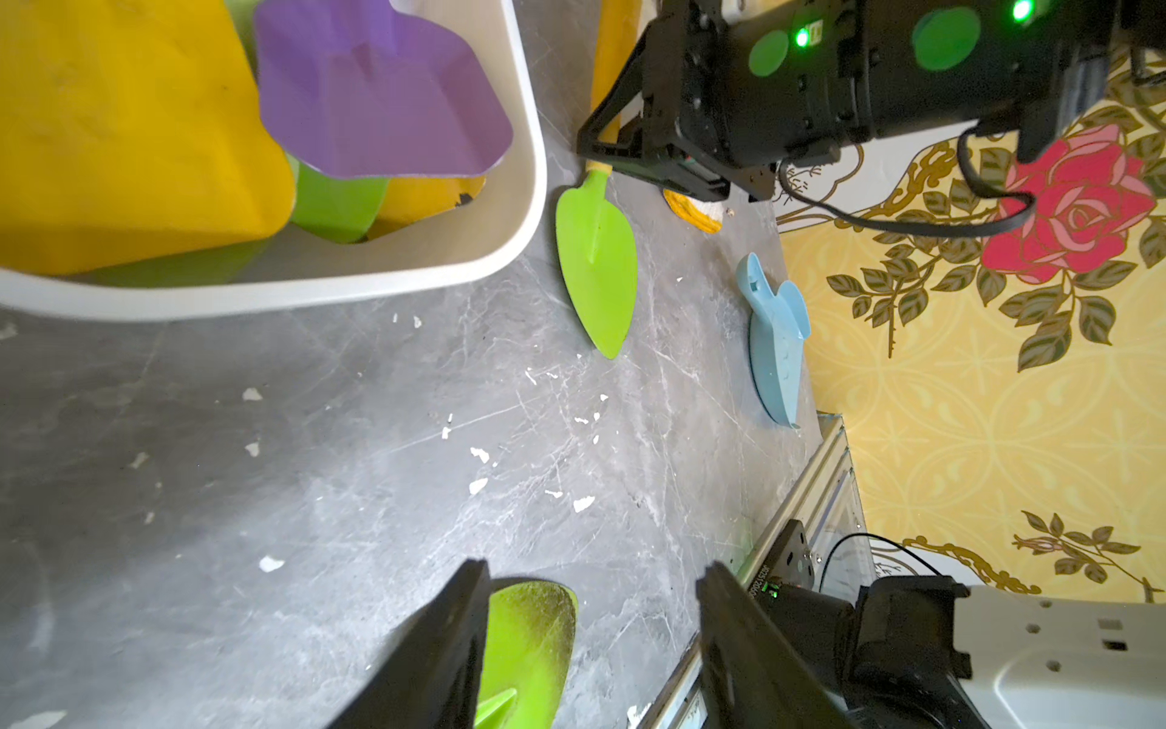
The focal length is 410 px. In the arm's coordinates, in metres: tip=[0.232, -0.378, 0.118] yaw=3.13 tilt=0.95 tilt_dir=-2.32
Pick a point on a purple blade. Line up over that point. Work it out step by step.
Purple blade: at (378, 95)
Spot straight below the gripper: (408, 514)
Offset right in the picture ≈ -0.038 m
Offset up in the picture ≈ 0.140 m
Picture right, in the arm's axes = (cos(yaw), sin(yaw)) = (cos(3.13), sin(3.13)) = (-1.000, 0.012)
Picture up, in the arm's axes = (-sin(yaw), cos(yaw)) = (-0.012, -1.000)
Move = offset right × picture right + offset up × picture up = -0.038 × (-1.000, 0.012) + 0.140 × (-0.012, -1.000) = (0.036, -0.140) m
Target = tip + move = (0.232, -0.378) + (0.036, -0.140) = (0.268, -0.518) m
Length of the move = √(0.036² + (-0.140)²) = 0.145 m
Lined up to begin with (within 0.02 m)? 0.145 ≥ 0.02, so no
